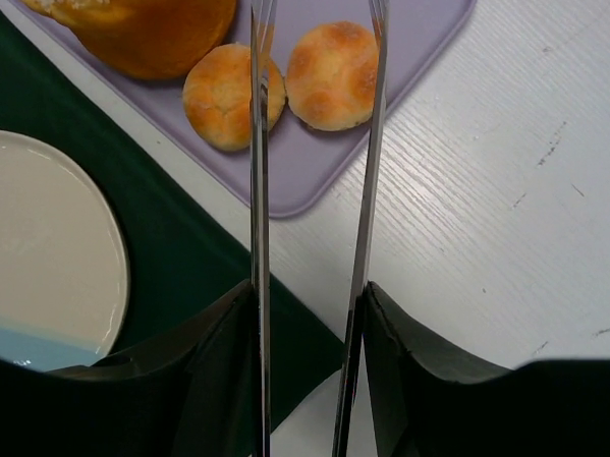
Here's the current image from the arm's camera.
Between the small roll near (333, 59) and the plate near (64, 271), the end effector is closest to the small roll.
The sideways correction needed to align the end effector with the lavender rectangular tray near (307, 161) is 8mm left.
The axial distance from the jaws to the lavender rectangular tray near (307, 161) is 143mm.
